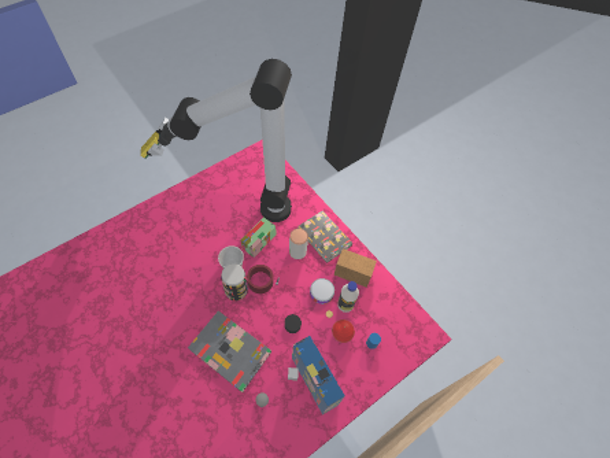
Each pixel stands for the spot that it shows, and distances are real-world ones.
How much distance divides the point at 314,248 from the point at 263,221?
218 mm

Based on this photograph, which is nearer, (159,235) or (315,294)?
(315,294)

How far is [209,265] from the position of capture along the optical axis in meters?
1.568

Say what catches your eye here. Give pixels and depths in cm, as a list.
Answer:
- box (354, 268): 149.8 cm
- can (322, 291): 150.6 cm
- book (229, 350): 139.7 cm
- jar (235, 281): 139.1 cm

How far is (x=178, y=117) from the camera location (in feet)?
4.250

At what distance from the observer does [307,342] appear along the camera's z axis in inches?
50.70

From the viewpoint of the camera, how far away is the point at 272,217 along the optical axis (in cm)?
165.0

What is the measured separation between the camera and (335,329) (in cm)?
141.8

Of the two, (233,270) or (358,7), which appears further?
(358,7)

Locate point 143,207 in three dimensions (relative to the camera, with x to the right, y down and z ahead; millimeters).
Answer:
(-659, -85, 1680)

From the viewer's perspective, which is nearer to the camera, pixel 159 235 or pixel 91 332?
pixel 91 332

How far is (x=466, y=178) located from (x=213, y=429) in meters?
2.105

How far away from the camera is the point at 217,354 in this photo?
1.387 m

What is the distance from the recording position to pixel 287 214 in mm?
1663

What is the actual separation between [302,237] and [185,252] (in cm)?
45.2

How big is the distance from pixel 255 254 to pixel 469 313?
4.125 feet

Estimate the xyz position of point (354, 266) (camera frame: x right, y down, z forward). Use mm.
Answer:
(167, 129, 1500)

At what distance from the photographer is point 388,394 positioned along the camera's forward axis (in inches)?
80.21
